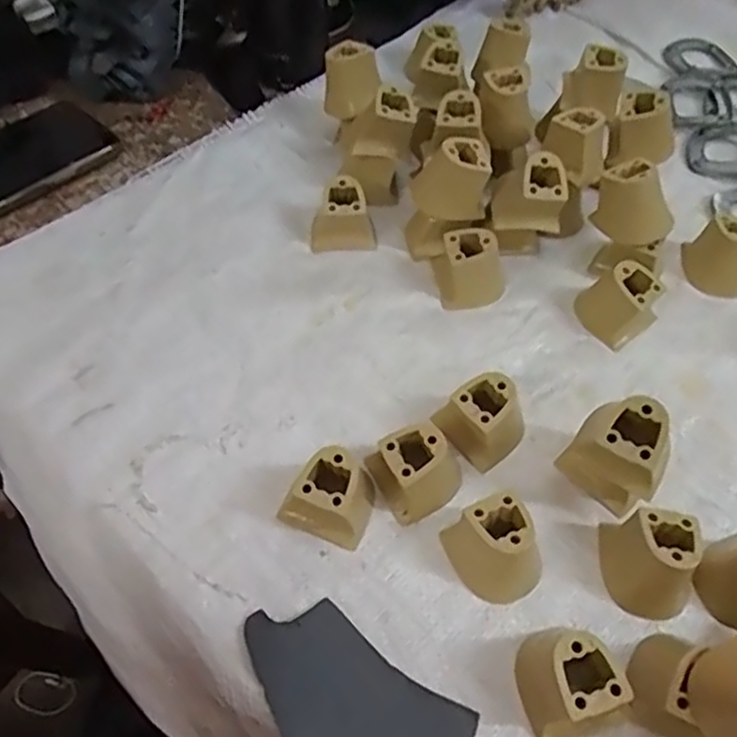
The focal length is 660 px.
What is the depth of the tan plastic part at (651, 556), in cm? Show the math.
Edge pixels: (652, 507), (652, 620)
Physical size: about 5.4 cm
Size in pixels = 620 - 507 = 113 px
Distance from the camera = focal length * physical size / size in pixels = 660 * 5.4 / 113 = 31.5 cm
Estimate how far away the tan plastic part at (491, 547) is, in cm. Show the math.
Edge pixels: (472, 504), (519, 598)
Physical size: about 5.1 cm
Size in pixels = sqrt((519 - 472)^2 + (598 - 504)^2) = 105 px
Distance from the camera = focal length * physical size / size in pixels = 660 * 5.1 / 105 = 32.1 cm
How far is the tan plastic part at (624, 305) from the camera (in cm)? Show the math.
Edge pixels: (588, 331), (654, 275)
Physical size: about 5.3 cm
Size in pixels = sqrt((654 - 588)^2 + (331 - 275)^2) = 87 px
Distance from the camera = focal length * physical size / size in pixels = 660 * 5.3 / 87 = 40.2 cm
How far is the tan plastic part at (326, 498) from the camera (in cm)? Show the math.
Edge pixels: (348, 451), (312, 534)
Physical size: about 4.5 cm
Size in pixels = sqrt((348 - 312)^2 + (534 - 451)^2) = 90 px
Distance from the camera = focal length * physical size / size in pixels = 660 * 4.5 / 90 = 33.0 cm
